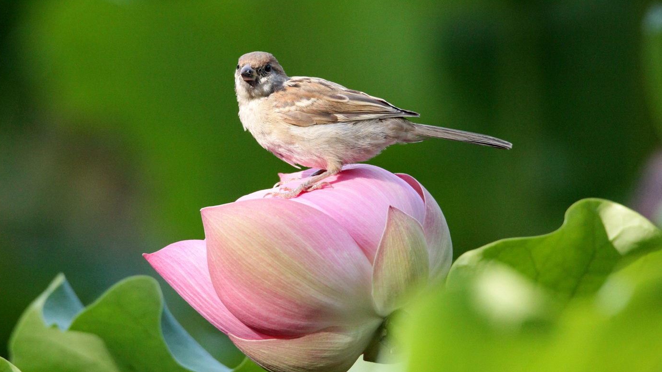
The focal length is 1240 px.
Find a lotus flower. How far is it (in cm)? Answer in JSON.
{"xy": [311, 268], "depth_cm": 49.4}
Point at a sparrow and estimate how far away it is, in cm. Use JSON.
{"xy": [325, 121], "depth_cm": 58.8}
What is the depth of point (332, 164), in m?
0.57
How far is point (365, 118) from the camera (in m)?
0.59
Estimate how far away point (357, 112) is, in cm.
59.6
